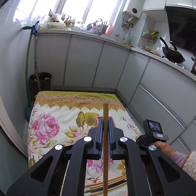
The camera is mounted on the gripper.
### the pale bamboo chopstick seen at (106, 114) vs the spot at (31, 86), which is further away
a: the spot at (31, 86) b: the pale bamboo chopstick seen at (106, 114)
a

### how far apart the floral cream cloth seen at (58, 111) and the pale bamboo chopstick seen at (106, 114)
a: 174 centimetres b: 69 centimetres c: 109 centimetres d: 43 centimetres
d

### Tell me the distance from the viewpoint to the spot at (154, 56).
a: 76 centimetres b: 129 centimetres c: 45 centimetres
a

